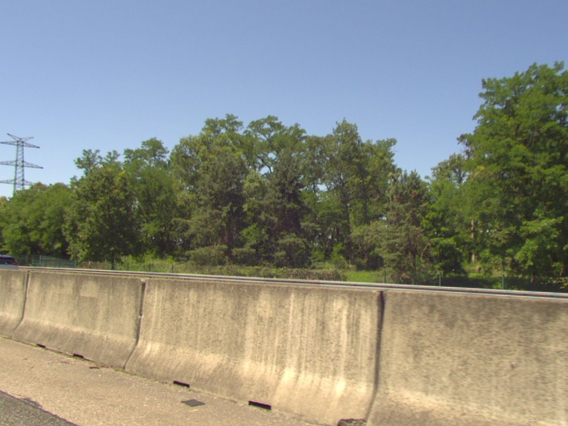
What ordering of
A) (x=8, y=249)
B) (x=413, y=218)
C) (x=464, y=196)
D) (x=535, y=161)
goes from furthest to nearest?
(x=8, y=249), (x=413, y=218), (x=464, y=196), (x=535, y=161)

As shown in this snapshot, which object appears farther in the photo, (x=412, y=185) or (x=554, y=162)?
(x=412, y=185)

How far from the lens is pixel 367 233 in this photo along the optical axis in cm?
7143

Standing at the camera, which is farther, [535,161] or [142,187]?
[142,187]

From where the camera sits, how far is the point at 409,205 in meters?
62.2

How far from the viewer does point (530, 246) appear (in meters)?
54.1

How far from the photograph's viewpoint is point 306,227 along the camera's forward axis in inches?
2422

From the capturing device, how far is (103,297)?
7101mm

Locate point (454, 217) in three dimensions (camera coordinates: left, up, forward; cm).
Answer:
(-1983, -55, 6049)

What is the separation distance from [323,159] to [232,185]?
18194 millimetres

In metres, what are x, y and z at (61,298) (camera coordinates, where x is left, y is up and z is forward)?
(3.45, -1.29, 7.92)

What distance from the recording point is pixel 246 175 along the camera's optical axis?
256 ft

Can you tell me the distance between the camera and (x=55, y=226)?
7197cm

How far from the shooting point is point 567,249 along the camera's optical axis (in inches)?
2142

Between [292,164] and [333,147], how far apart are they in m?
15.2

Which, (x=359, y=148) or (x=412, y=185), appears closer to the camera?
(x=412, y=185)

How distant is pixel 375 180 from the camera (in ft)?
261

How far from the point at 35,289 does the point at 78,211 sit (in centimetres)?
5897

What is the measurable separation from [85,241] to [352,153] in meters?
40.7

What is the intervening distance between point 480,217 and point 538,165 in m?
9.73

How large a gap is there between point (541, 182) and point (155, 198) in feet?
176

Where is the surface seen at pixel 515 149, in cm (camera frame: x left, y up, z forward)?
(-2486, 661, 5625)

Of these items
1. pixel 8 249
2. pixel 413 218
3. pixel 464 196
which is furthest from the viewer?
pixel 8 249
